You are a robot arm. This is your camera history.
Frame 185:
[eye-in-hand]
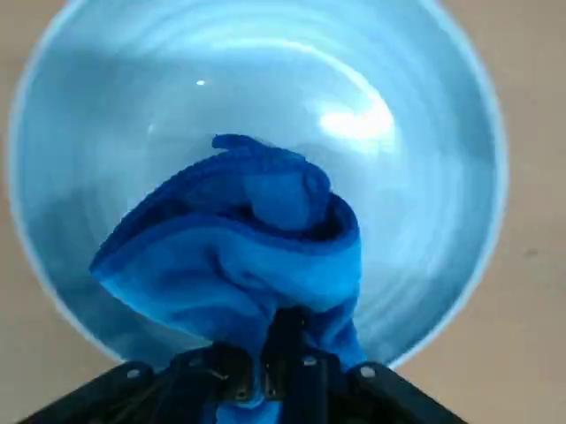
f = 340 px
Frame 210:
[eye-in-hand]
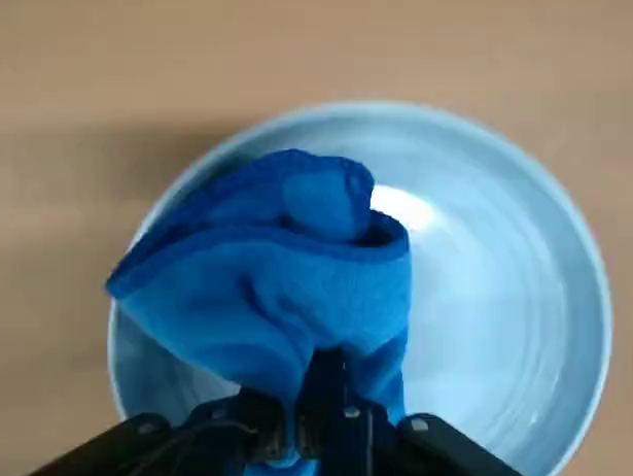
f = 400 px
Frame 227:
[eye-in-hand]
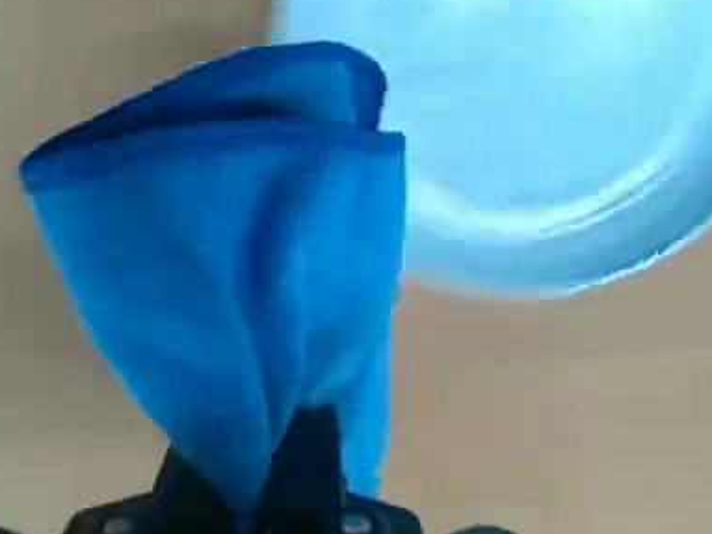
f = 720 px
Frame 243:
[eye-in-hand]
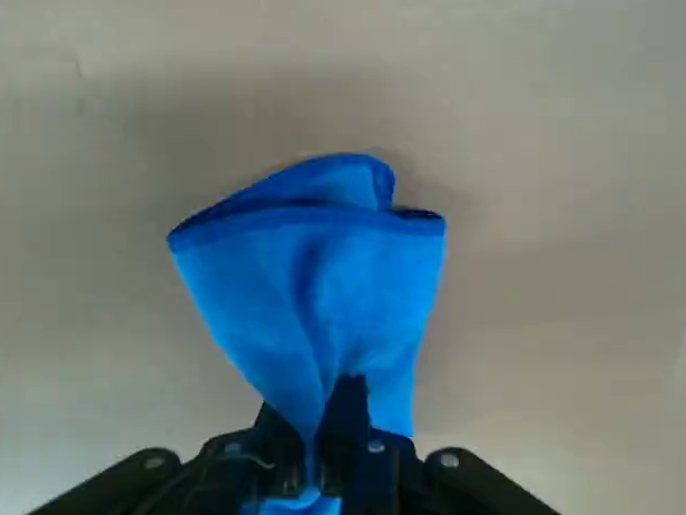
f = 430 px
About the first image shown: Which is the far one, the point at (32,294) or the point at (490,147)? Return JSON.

{"estimate": "point at (32,294)"}

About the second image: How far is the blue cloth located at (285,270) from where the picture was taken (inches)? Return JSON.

{"estimate_in": 5.3}

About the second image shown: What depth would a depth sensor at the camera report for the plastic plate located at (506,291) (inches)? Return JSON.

{"estimate_in": 6.6}

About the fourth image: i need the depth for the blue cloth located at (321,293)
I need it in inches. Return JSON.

{"estimate_in": 5.5}

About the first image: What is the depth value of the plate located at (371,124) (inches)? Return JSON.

{"estimate_in": 5.7}

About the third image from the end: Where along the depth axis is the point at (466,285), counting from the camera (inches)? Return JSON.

{"estimate_in": 6.6}

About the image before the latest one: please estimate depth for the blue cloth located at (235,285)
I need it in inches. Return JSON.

{"estimate_in": 5.3}

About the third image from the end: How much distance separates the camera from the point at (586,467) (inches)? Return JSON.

{"estimate_in": 7.6}

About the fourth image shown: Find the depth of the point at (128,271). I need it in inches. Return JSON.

{"estimate_in": 7.9}

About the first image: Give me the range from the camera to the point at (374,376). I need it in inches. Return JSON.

{"estimate_in": 3.7}

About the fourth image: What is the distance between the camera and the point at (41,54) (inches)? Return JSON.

{"estimate_in": 6.4}

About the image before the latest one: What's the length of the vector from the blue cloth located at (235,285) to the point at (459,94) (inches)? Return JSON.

{"estimate_in": 7.2}

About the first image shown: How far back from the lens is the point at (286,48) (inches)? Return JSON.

{"estimate_in": 5.3}

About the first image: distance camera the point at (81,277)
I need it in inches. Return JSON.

{"estimate_in": 6.1}

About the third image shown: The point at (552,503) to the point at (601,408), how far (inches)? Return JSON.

{"estimate_in": 2.5}

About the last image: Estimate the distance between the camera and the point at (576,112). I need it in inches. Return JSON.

{"estimate_in": 6.6}

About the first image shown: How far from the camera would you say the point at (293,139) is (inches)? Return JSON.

{"estimate_in": 5.8}

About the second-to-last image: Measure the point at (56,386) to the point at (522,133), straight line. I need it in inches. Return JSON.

{"estimate_in": 10.0}

